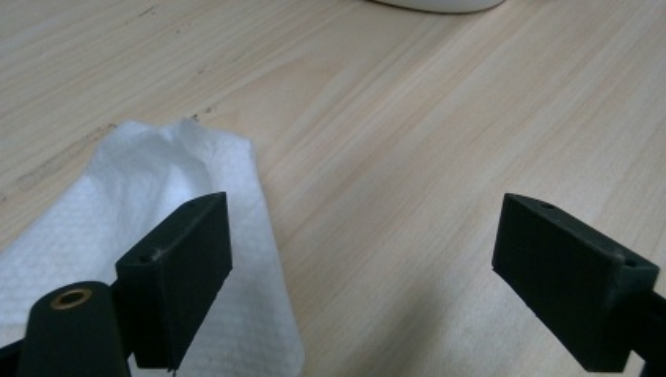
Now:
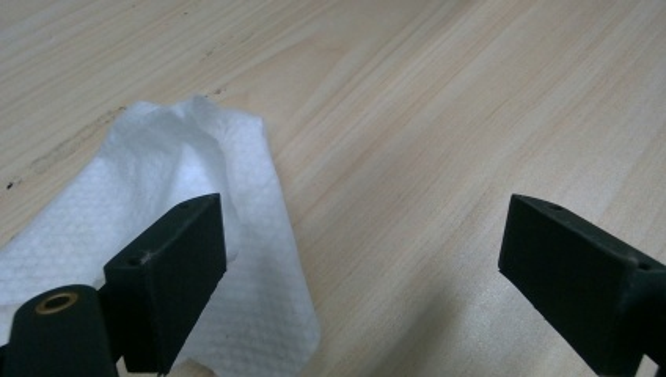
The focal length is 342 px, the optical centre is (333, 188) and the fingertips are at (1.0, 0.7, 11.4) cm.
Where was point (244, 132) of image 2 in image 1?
[231, 154]
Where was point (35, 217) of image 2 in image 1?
[18, 236]
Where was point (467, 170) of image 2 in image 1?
[453, 192]
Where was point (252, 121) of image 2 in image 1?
[240, 143]
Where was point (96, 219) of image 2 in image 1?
[81, 238]
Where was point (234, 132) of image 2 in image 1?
[222, 154]
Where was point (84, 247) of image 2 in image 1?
[67, 267]
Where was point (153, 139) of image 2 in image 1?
[141, 159]
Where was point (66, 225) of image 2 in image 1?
[50, 245]
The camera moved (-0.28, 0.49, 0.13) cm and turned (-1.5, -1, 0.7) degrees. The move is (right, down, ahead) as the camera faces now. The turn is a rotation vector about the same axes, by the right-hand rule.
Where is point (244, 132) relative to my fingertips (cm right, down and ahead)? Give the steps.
In image 1: (231, 154)
Lens distortion: small
Corrected for the turn = (231, 154) rotated by (1.5, 1, -0.7) degrees = (237, 146)
Parallax in y = 146 − 132 = 14 px
Pixels from centre = 146 − 188 = -42 px
Depth = (focal length × move down − pixels from centre × move ahead) ÷ parallax = (342 × 0.49 − (-42) × 0.13) ÷ 14 = (167.58 − (-5.46)) ÷ 14 = 173.04 ÷ 14 = 12.4 cm
Right of the camera = (x − centre x) × depth ÷ focal length = (244 − 333) × 12.4 ÷ 342 = -3.2 cm
Down from the camera = (y − centre y) × depth ÷ focal length = (132 − 188) × 12.4 ÷ 342 = -2.0 cm
From the fingertips = (right, down, depth) − fingertips = (-3.2, -2.0, 12.4) − (1.0, 0.7, 11.4) = (-4.2, -2.7, 1.0) cm
Between the fingers? no
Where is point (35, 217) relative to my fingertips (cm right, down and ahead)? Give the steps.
In image 1: (18, 236)
Lens distortion: small
Corrected for the turn = (18, 236) rotated by (1.5, 1, -0.7) degrees = (30, 230)
Parallax in y = 230 − 217 = 13 px
Pixels from centre = 230 − 188 = 42 px
Depth = (focal length × move down − pixels from centre × move ahead) ÷ parallax = (342 × 0.49 − 42 × 0.13) ÷ 13 = (167.58 − 5.46) ÷ 13 = 162.12 ÷ 13 = 12.5 cm
Right of the camera = (x − centre x) × depth ÷ focal length = (35 − 333) × 12.5 ÷ 342 = -10.9 cm
Down from the camera = (y − centre y) × depth ÷ focal length = (217 − 188) × 12.5 ÷ 342 = 1.1 cm
From the fingertips = (right, down, depth) − fingertips = (-10.9, 1.1, 12.5) − (1.0, 0.7, 11.4) = (-11.9, 0.4, 1.1) cm
Between the fingers? no
